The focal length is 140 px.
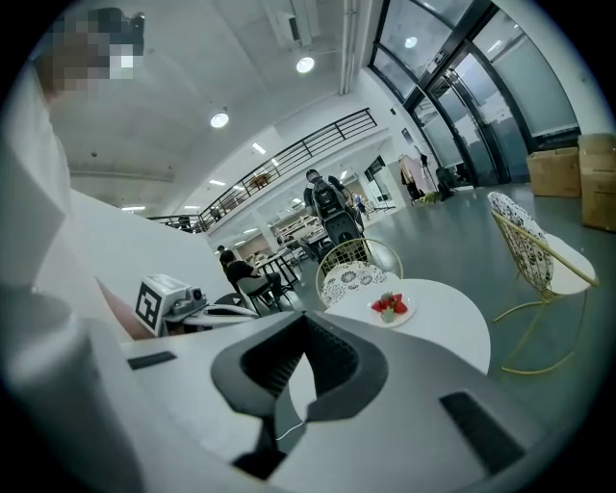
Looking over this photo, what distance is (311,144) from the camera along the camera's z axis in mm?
4421

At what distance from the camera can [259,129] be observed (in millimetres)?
4042

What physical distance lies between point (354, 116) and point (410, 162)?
2542 millimetres

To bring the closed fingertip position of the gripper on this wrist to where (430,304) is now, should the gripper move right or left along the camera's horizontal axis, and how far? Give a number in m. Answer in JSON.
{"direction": "right", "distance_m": 0.322}

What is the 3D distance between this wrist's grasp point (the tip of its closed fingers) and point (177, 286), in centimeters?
21.7

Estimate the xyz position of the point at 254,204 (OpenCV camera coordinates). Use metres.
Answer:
(-1.845, -1.365, 4.861)

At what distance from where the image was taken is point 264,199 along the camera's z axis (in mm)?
4823

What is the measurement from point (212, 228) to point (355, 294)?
6.064 metres

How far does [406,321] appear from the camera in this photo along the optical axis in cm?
29.4

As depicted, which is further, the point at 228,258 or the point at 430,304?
the point at 228,258

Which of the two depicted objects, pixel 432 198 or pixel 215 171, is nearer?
pixel 432 198

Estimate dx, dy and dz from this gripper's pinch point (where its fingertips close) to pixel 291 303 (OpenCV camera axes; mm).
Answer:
(-264, 977, 2259)

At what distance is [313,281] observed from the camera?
110.76 inches

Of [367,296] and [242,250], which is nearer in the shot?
[367,296]

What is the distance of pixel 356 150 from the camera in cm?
411.7

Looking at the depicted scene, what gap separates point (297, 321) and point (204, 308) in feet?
0.659

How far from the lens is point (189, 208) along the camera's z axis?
4914mm

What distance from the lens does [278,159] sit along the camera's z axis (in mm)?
4669

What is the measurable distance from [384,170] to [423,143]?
5.556 feet

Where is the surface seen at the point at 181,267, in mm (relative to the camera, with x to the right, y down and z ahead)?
(-2690, 510, 2528)

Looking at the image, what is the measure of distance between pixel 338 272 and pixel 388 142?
539.5 centimetres

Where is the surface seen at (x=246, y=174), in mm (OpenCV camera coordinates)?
(-2224, -2540, 4869)

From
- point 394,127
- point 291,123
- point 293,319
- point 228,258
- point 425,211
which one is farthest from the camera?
point 291,123

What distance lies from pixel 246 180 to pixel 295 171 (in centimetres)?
195.7

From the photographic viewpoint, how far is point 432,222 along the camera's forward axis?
2.300m

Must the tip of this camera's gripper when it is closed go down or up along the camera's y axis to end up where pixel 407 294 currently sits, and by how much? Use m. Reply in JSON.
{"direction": "down", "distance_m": 0.098}

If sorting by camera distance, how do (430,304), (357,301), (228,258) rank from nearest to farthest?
1. (430,304)
2. (357,301)
3. (228,258)
